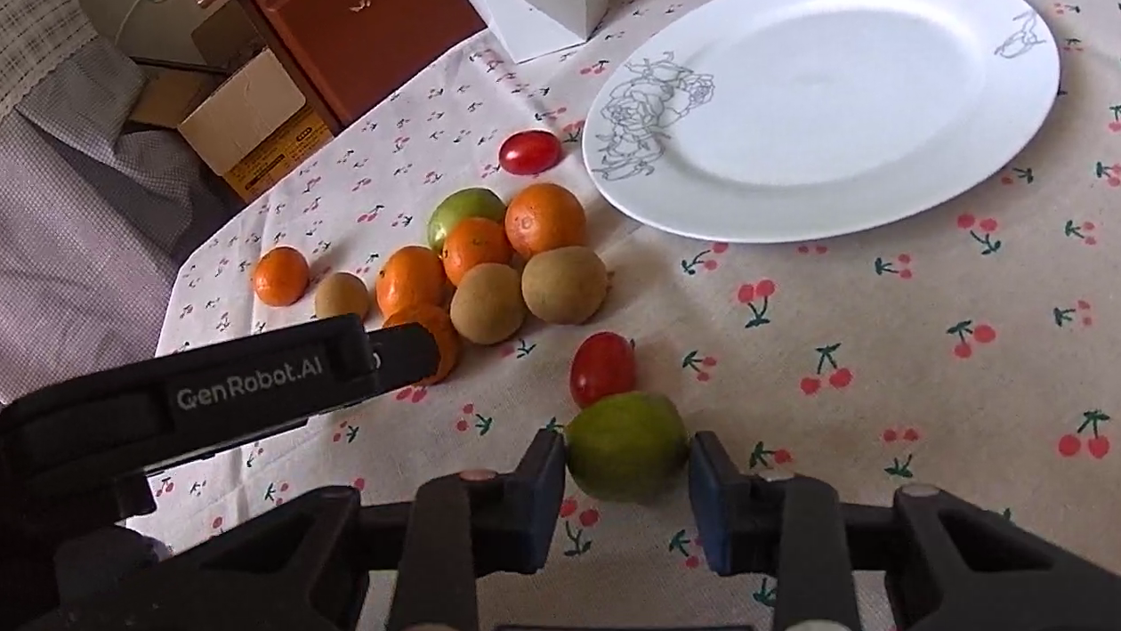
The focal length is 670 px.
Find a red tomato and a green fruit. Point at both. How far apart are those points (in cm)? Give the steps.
Red tomato: at (603, 369), depth ≈ 19.4 cm
Green fruit: at (628, 445), depth ≈ 14.0 cm
Gap in the image plane ≈ 1.2 cm
Depth gap = 19.4 - 14.0 = 5.4 cm
Distance = sqrt(gap in the image plane^2 + depth gap^2) = sqrt(1.2^2 + 5.4^2) = 5.5 cm
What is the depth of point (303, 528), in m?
0.08
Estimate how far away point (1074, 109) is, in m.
0.20
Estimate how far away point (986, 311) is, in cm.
17.0
